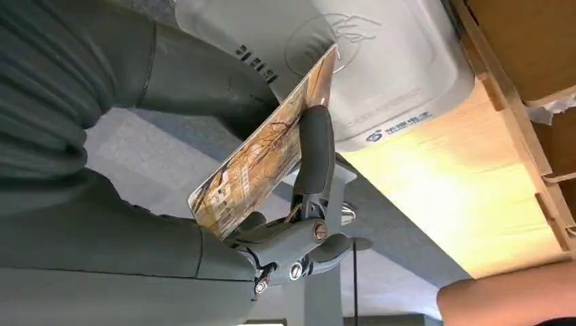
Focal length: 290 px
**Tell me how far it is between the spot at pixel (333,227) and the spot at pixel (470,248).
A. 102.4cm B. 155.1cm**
A. 102.4cm

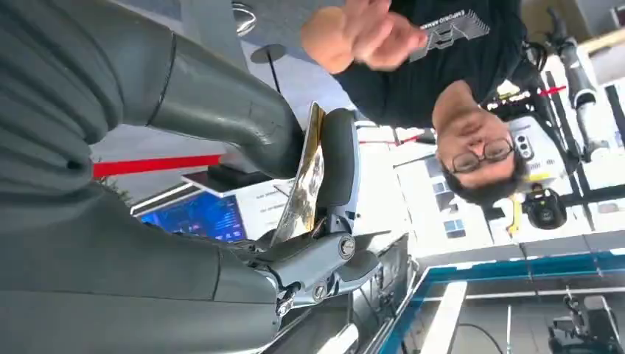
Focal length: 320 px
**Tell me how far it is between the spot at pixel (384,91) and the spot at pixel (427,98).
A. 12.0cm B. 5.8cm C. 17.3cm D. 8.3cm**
A. 12.0cm

